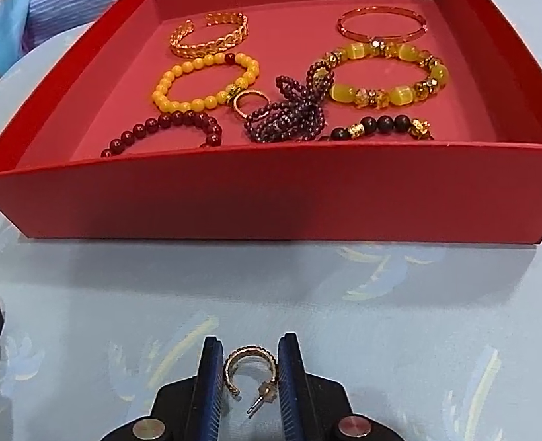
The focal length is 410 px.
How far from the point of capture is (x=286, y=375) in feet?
0.324

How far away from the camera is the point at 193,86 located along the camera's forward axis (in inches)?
9.44

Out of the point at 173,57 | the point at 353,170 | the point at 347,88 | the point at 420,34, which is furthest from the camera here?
the point at 173,57

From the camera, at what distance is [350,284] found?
142 millimetres

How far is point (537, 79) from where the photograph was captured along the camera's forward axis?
12.7 centimetres

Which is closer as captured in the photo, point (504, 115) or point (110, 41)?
point (504, 115)

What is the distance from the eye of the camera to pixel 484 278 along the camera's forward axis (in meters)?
0.133

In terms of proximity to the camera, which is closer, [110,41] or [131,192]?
[131,192]

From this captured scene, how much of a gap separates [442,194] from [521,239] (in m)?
0.044

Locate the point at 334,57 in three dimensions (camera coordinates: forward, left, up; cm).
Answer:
(22.4, -3.7, 9.5)

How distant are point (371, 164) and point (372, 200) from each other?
1.6cm

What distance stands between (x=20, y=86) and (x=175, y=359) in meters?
0.328

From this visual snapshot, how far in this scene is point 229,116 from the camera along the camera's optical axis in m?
0.214

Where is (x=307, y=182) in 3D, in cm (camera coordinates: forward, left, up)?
(12.7, -1.1, 1.2)

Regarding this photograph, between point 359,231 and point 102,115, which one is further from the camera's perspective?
point 102,115

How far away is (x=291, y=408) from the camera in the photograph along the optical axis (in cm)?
8.7

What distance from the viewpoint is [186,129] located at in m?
0.213

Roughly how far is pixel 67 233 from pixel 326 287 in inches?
4.76

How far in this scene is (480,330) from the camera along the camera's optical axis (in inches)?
4.81

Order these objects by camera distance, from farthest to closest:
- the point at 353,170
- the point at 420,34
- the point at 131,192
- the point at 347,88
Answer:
the point at 420,34 > the point at 347,88 > the point at 131,192 > the point at 353,170

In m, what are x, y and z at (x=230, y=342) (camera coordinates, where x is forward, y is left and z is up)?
(0.137, 0.014, -0.042)

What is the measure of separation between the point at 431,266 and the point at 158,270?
0.348ft

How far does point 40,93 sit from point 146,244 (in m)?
0.109
